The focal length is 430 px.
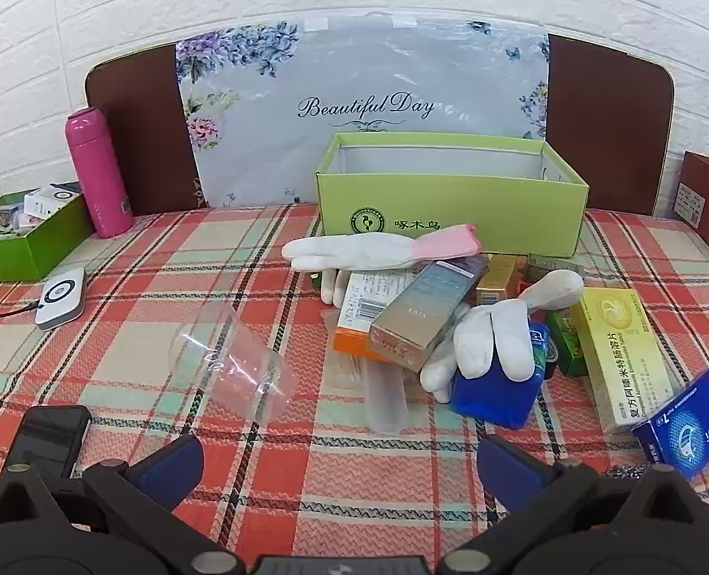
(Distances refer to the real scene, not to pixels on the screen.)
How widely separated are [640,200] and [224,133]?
62.2 cm

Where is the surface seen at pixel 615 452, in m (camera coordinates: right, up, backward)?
(0.182, -0.109, -0.241)

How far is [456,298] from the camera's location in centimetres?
30.6

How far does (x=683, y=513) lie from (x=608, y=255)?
1.509ft

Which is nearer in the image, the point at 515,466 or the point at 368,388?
the point at 515,466

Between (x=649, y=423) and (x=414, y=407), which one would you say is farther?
(x=414, y=407)

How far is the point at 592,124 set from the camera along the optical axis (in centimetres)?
50.2

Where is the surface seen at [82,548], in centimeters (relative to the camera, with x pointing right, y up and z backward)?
(-4.5, -4.2, -5.0)

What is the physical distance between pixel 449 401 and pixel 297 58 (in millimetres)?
445

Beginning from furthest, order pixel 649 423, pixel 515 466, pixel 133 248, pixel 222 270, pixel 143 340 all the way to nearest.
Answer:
pixel 133 248, pixel 222 270, pixel 143 340, pixel 649 423, pixel 515 466

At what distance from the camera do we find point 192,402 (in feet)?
0.979

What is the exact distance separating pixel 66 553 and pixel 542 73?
0.613 meters

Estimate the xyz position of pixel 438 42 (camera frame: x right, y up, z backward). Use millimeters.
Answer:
(106, 310, -469)

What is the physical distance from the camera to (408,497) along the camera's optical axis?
0.749 feet

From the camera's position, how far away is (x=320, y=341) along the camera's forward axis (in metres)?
0.351

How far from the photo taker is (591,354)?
283mm

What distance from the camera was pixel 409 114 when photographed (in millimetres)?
522

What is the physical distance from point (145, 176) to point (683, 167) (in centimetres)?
83.9

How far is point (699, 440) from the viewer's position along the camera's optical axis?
213 millimetres

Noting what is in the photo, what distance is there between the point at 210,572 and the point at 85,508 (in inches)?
1.77

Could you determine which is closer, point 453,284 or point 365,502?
point 365,502

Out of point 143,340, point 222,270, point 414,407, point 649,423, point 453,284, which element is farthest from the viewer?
point 222,270

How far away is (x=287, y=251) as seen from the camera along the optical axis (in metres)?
0.368
